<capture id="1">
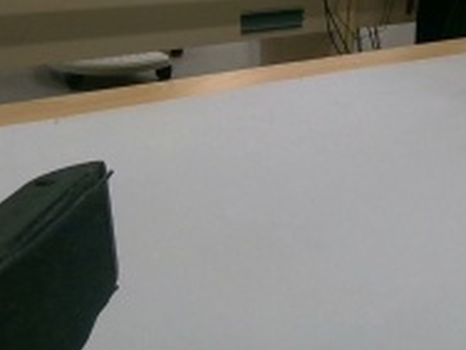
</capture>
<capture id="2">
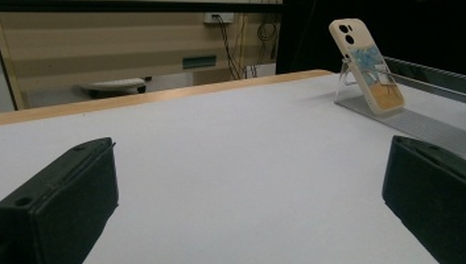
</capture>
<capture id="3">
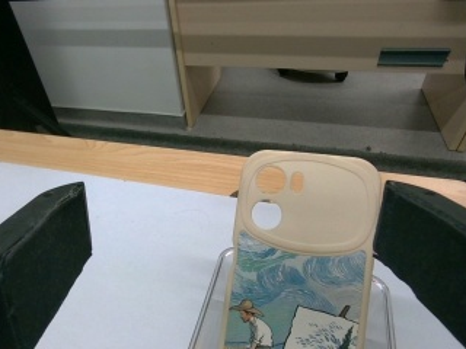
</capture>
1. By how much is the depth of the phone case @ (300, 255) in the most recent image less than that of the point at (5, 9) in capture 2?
627 mm
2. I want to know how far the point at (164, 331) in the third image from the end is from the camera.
226 mm
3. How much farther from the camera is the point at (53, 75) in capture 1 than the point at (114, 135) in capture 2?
1796 mm
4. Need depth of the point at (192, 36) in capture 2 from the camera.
1533 mm
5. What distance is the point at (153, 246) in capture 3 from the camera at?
301 mm
